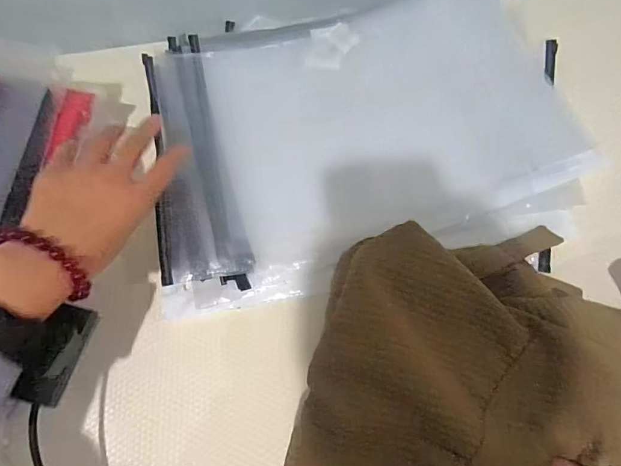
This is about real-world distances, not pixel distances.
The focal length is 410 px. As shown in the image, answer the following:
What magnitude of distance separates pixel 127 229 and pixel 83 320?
0.073 m

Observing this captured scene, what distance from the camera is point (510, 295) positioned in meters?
0.325

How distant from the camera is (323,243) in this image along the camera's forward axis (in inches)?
16.31

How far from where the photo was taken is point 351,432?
0.930ft

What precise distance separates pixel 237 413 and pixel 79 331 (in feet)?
0.493

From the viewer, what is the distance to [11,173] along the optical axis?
1.233ft

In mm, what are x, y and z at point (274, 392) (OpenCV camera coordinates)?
(-33, 149, 372)

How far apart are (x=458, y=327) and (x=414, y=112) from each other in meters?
0.257

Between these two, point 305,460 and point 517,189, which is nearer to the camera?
point 305,460

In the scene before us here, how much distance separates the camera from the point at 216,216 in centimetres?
42.2

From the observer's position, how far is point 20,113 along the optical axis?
391 mm

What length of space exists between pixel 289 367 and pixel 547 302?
234 mm

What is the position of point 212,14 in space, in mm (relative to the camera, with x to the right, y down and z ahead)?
(-125, -283, 556)

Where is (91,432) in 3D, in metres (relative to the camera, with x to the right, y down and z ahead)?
(-0.198, 0.182, 0.375)

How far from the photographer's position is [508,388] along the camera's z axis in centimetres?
29.7

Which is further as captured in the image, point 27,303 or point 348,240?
point 348,240

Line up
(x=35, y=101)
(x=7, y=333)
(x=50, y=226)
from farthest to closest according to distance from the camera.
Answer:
(x=35, y=101) > (x=50, y=226) > (x=7, y=333)

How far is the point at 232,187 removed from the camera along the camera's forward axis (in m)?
0.436

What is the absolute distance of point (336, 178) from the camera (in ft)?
1.448

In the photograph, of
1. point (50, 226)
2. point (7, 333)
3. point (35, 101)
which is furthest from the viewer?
point (35, 101)

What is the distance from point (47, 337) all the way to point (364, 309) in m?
0.220

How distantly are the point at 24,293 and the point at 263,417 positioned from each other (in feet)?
0.692

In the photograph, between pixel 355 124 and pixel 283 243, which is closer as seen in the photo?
pixel 283 243
